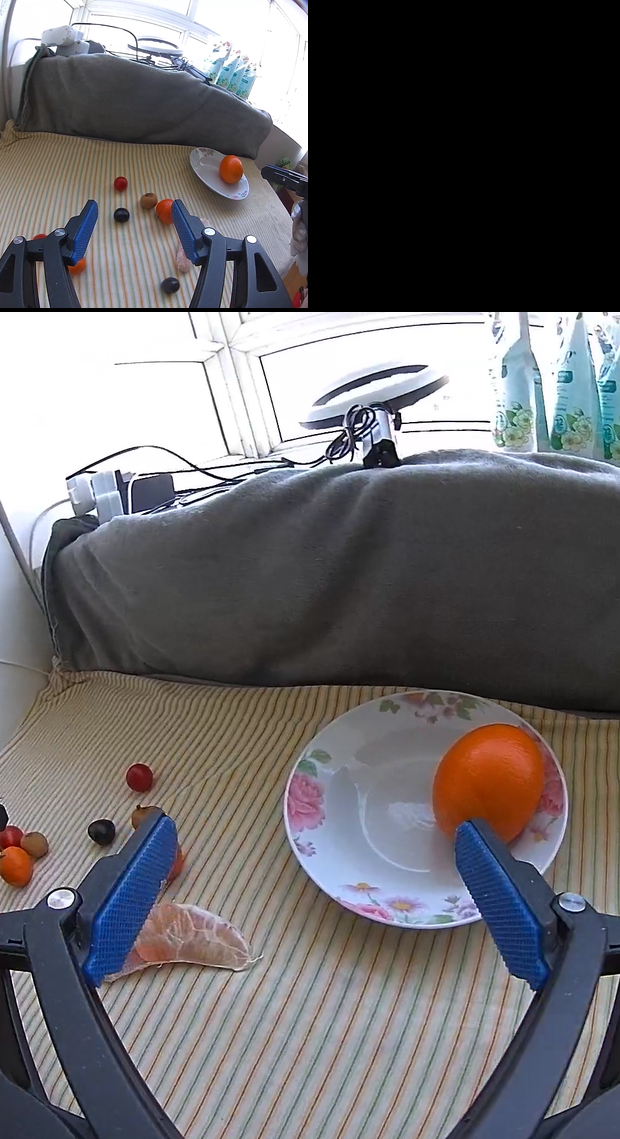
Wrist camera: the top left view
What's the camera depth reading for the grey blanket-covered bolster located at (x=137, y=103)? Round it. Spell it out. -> thirty centimetres
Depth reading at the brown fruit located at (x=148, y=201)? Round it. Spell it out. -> twenty-three centimetres
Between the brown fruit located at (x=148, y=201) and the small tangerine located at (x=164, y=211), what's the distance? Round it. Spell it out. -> three centimetres
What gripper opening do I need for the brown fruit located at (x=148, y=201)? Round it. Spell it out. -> three centimetres
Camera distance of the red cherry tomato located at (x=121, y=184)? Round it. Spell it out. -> twenty-five centimetres
